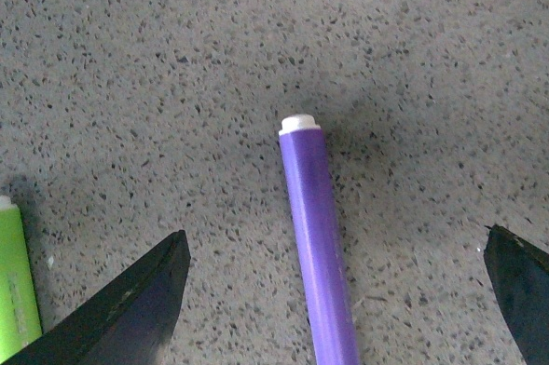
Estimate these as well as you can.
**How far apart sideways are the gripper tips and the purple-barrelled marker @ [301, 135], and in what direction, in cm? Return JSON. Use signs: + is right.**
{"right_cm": -0.7}

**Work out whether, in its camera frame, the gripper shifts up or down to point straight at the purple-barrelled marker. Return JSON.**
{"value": "up"}

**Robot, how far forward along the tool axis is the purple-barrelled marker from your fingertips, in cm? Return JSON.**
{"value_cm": 4.3}

